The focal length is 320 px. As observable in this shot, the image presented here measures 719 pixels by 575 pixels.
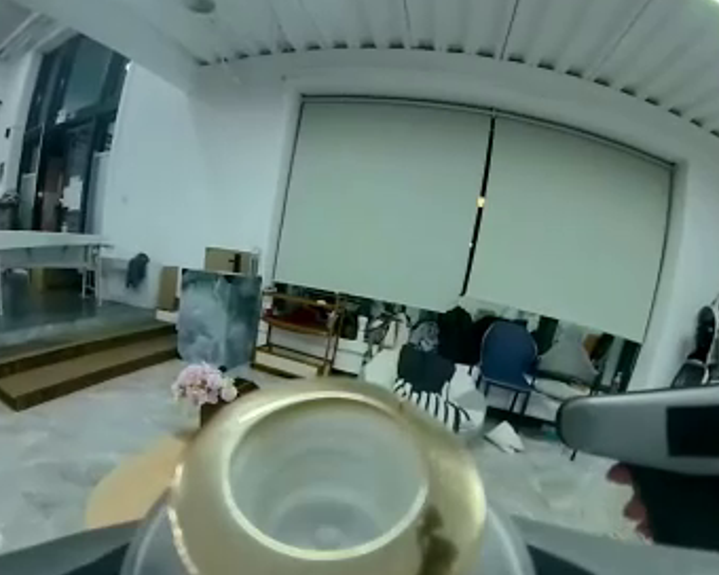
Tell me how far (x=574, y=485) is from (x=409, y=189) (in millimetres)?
2389

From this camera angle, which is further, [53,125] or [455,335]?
[53,125]

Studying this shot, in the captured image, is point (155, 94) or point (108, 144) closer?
point (155, 94)

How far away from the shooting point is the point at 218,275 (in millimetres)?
2227

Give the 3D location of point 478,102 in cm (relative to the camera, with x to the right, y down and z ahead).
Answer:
(97.9, -151.5, 247.8)

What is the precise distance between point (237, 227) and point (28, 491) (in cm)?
243.3

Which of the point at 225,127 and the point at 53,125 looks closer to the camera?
the point at 225,127

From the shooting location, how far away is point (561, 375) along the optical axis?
2.188m

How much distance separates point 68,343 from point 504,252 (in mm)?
3335

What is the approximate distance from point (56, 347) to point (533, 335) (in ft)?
11.924

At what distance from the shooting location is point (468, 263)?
8.445 feet

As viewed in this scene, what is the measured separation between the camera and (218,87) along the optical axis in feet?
8.964

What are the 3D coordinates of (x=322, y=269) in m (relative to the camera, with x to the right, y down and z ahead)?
(-0.315, -0.159, 2.767)

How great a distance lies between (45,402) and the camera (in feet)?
3.943

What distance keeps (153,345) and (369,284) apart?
73.81 inches

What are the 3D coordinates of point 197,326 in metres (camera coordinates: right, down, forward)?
(-1.249, 0.276, 2.269)

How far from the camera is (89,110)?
348.7 centimetres

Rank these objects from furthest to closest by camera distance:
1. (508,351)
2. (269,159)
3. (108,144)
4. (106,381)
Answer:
(108,144), (269,159), (508,351), (106,381)

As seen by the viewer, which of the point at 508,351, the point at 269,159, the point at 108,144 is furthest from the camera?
the point at 108,144

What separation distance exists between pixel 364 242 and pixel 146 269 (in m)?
2.143

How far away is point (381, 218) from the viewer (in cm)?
267.7

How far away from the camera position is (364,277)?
2.712m

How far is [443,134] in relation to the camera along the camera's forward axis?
2582mm
